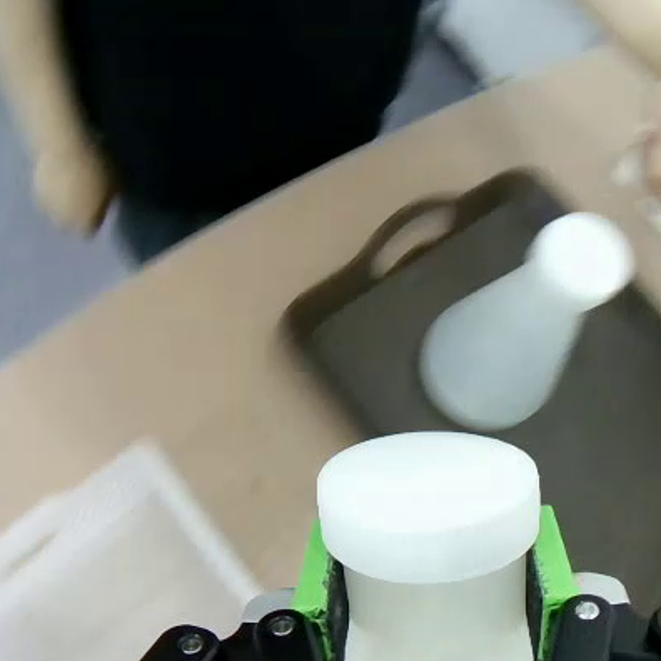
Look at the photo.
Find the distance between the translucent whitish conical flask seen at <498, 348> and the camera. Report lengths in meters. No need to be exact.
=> around 0.39 meters
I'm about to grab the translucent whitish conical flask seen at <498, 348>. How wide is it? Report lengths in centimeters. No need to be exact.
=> around 7 centimeters
